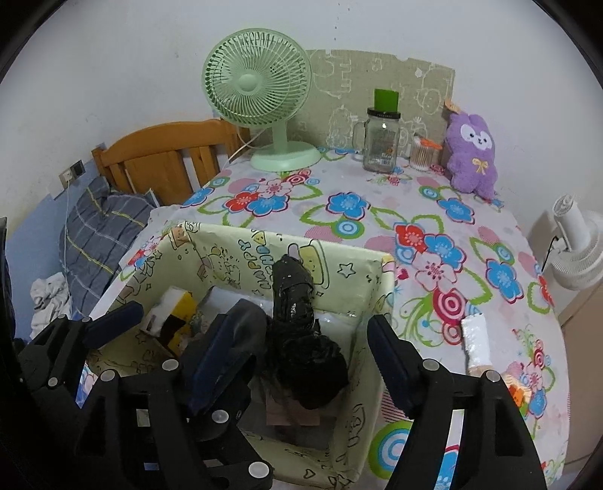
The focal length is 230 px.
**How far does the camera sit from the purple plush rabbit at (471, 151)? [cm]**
36.5 centimetres

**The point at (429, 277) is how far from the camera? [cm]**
26.1 centimetres

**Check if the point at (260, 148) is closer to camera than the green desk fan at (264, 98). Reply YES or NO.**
NO

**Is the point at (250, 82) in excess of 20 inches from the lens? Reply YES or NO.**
NO

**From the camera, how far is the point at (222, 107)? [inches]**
14.6 inches

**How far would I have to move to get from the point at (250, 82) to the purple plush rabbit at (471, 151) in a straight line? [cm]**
47.2 centimetres

